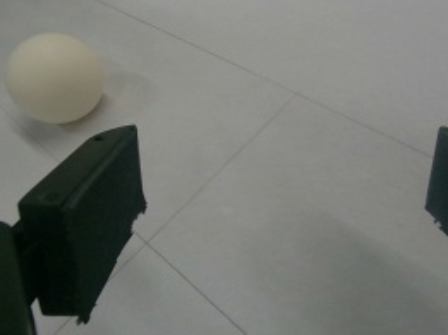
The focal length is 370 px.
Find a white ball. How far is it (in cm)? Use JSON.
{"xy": [54, 76], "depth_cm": 15.4}
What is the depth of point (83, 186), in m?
0.069
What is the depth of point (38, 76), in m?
0.152
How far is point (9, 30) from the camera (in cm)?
24.1
